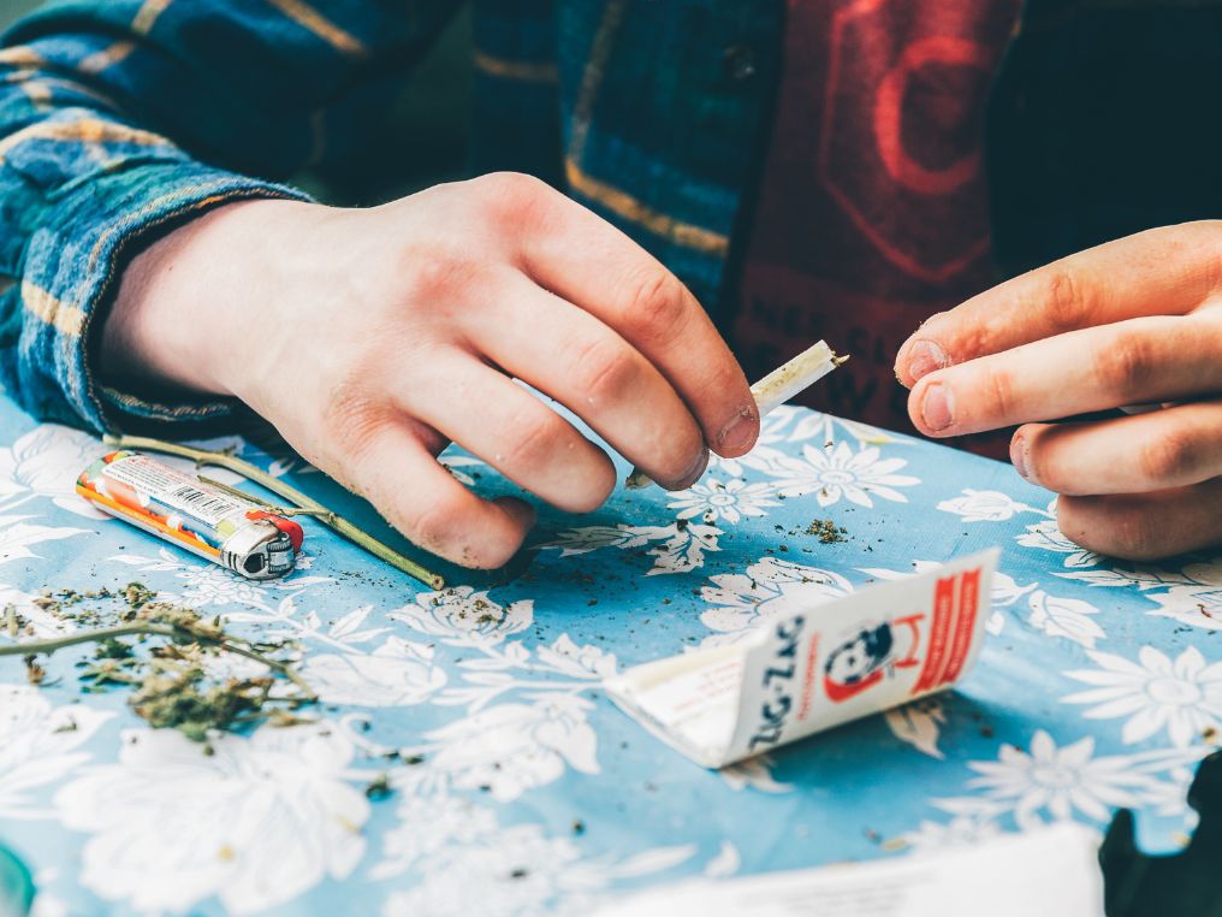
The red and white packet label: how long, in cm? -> Around 7.9 cm.
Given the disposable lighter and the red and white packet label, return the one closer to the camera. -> The red and white packet label.
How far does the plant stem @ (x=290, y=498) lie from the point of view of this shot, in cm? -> Around 43.9 cm.
